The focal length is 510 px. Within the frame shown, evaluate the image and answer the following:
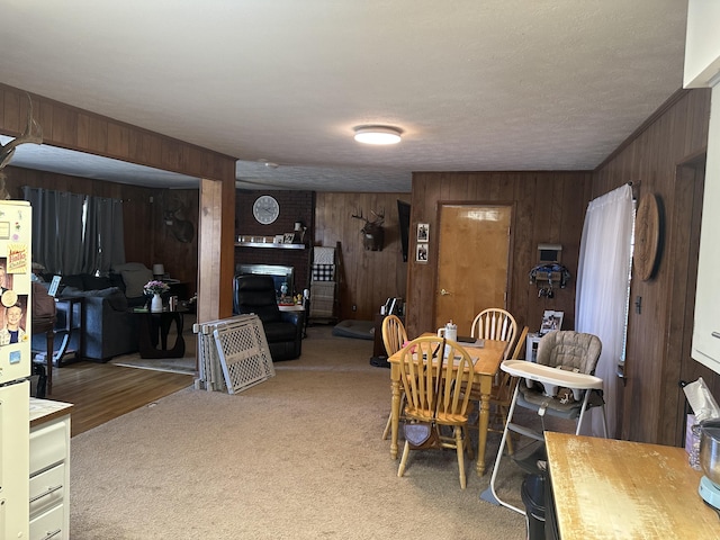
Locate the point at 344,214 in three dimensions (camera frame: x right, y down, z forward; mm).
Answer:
(-266, -974, 8945)

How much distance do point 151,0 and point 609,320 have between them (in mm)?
3459

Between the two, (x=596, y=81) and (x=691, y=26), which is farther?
(x=596, y=81)

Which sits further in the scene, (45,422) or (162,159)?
(162,159)

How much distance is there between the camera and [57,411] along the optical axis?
83.7 inches

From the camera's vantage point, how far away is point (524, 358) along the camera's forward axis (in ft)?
18.5

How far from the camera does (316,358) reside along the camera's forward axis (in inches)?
251

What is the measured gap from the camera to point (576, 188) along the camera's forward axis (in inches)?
219

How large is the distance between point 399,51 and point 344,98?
31.2 inches

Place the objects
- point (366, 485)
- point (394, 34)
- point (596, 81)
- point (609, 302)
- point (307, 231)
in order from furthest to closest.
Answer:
1. point (307, 231)
2. point (609, 302)
3. point (366, 485)
4. point (596, 81)
5. point (394, 34)

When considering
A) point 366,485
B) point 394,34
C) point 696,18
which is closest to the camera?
point 696,18

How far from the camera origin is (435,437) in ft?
11.0

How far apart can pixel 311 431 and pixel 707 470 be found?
9.55 ft

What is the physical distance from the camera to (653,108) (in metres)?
2.91

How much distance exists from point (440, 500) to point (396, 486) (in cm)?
28

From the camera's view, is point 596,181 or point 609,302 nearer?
point 609,302

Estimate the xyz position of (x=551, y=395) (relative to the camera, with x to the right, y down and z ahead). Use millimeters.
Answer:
(1113, 728, 2969)

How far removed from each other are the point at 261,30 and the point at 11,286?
1.34m

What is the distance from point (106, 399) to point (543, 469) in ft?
12.4

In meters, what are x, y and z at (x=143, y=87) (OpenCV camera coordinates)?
(-1.21, -1.02, 2.86)

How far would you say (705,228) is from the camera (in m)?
1.57

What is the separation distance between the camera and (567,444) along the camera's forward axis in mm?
1858

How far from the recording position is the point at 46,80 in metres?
2.80
